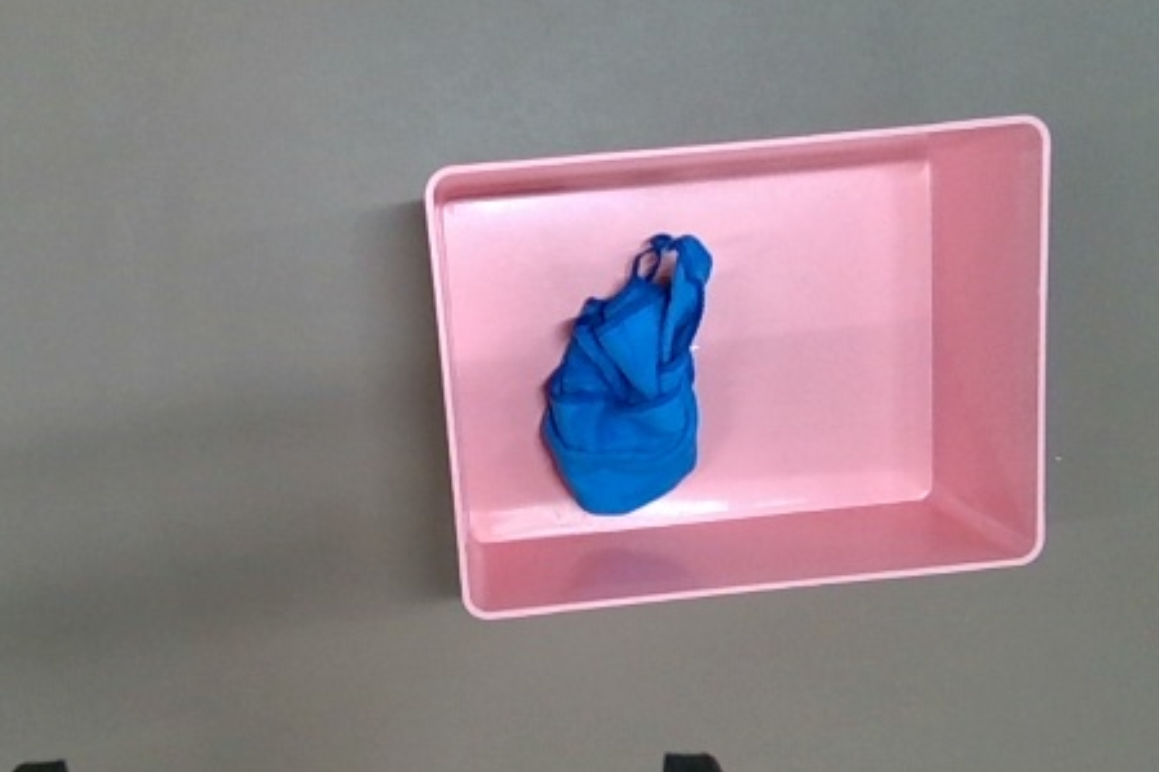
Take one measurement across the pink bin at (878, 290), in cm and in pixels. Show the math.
Physical size ≈ 33.1 cm
Edges: (445, 394), (1044, 341)
Apparent size = √((1044 - 445)² + (394 - 341)²) = 601 px
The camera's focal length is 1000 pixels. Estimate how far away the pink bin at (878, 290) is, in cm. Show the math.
Depth = focal length · physical size / apparent size = 1000 · 33.1 / 601 = 55.1 cm
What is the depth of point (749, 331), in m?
0.613
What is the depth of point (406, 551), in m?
0.634
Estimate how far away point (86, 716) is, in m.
0.650
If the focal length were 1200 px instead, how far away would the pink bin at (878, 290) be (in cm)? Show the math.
Depth = focal length · physical size / apparent size = 1200 · 33.1 / 601 = 66.1 cm
